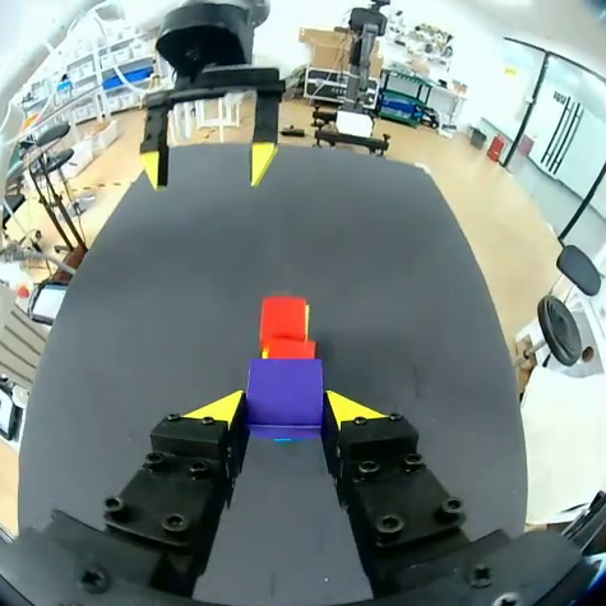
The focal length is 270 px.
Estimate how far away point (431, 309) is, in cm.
34.2
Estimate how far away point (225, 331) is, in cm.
30.2
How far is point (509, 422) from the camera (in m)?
0.248
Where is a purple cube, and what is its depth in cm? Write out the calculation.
Position in the image: (283, 392)
Edge pixels: (246, 398), (323, 398)
Span in the image = 323 − 246 = 77 px
Physical span ≈ 2.9 cm
Depth = focal length × physical span / span in the image = 270 × 2.9 / 77 = 10.2 cm
